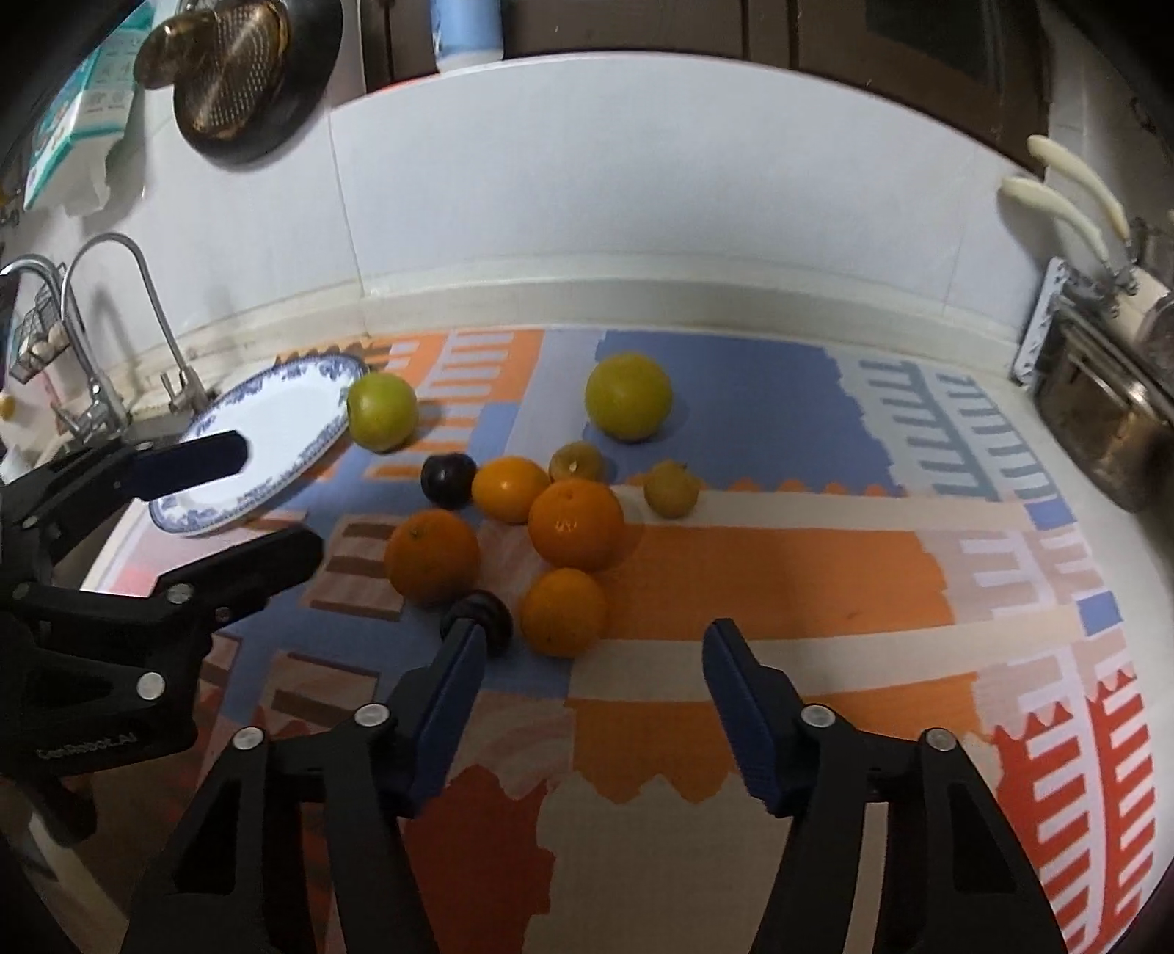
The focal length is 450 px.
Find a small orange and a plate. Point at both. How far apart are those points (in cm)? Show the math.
Small orange: at (563, 611), depth ≈ 15.6 cm
Plate: at (287, 434), depth ≈ 28.0 cm
Difference in the image plane ≈ 23.7 cm
Depth difference = 28.0 - 15.6 = 12.4 cm
Straight-line distance = sqrt(difference in the image plane^2 + depth difference^2) = sqrt(23.7^2 + 12.4^2) = 26.7 cm
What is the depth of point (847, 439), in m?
0.26
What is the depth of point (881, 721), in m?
0.14
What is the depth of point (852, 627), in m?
0.17
